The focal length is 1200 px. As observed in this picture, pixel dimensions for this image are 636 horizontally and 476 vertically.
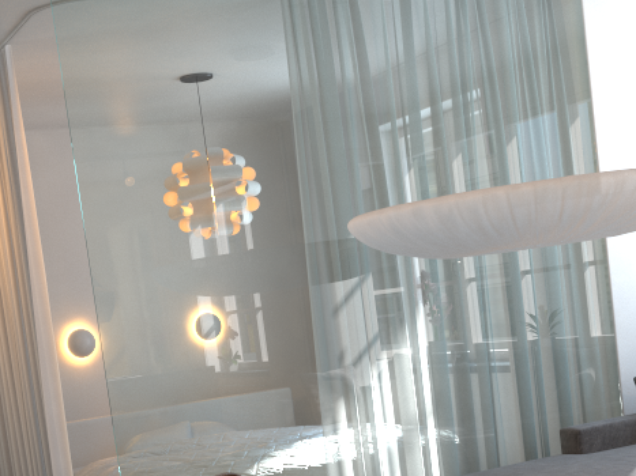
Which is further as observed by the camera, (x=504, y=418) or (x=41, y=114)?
(x=41, y=114)

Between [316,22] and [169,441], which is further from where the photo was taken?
[316,22]

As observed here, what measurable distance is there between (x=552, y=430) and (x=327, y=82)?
7.04 ft

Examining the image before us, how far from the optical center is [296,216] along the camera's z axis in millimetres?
5740

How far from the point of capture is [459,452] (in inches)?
237

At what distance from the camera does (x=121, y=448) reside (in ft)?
17.1

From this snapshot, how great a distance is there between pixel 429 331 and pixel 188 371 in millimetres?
1302

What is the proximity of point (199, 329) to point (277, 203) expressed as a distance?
28.0 inches

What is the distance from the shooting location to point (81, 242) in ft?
28.4

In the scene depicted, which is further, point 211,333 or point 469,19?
point 469,19

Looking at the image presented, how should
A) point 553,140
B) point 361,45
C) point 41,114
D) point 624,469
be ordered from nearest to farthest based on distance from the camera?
1. point 624,469
2. point 361,45
3. point 553,140
4. point 41,114

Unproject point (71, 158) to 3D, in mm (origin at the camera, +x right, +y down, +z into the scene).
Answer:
(-1744, -553, 8684)

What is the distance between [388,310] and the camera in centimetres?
592

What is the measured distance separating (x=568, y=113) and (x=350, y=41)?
52.2 inches

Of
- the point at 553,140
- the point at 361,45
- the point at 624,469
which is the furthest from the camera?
the point at 553,140

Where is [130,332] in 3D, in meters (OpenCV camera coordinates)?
(-0.83, 0.41, 5.30)

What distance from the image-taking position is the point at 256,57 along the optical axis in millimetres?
5737

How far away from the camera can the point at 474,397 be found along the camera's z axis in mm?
6102

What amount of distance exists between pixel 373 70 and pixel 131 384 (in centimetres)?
195

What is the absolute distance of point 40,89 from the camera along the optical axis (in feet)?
23.8

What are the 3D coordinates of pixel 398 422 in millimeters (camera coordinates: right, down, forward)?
(397, 902, 5879)

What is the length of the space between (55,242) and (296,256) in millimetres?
3331

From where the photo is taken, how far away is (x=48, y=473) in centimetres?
615
